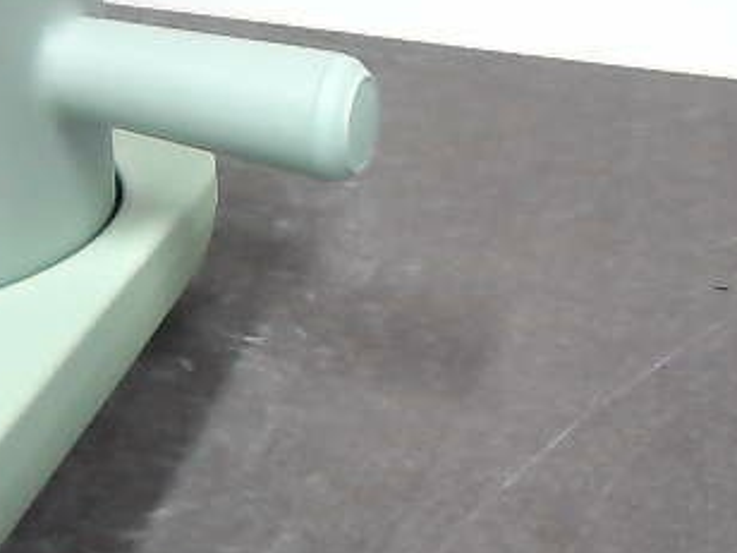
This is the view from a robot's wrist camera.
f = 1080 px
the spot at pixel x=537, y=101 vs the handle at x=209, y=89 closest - the handle at x=209, y=89
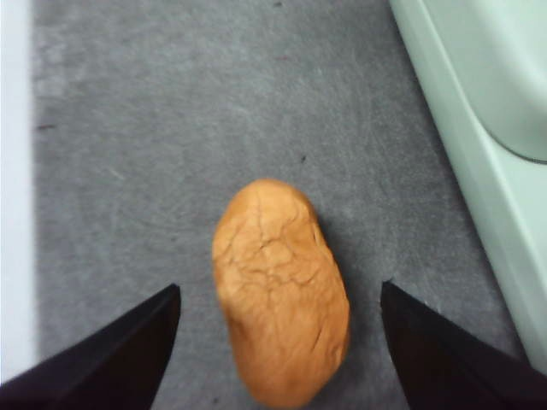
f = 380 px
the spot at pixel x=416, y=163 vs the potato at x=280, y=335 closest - the potato at x=280, y=335
